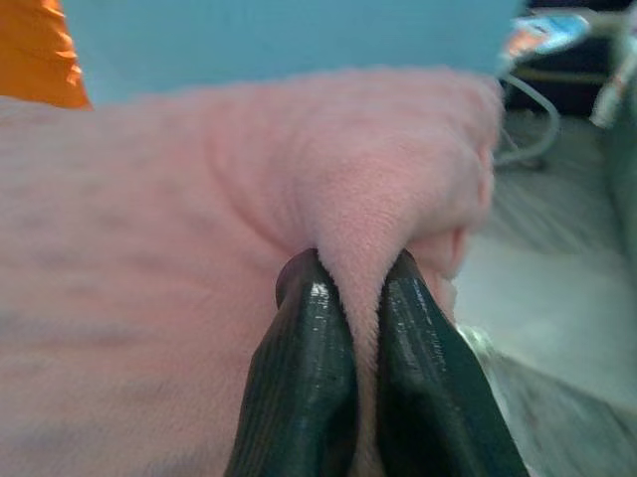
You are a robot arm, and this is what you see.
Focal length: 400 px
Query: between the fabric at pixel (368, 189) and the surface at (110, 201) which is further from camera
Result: The surface at (110, 201)
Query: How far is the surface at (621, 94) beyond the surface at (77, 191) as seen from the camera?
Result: 74.8 centimeters
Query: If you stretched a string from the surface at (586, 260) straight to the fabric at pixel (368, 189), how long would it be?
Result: 103.6 centimeters
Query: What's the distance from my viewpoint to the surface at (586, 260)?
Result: 92.1 centimeters
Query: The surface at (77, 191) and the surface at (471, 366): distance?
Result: 14.4 centimeters
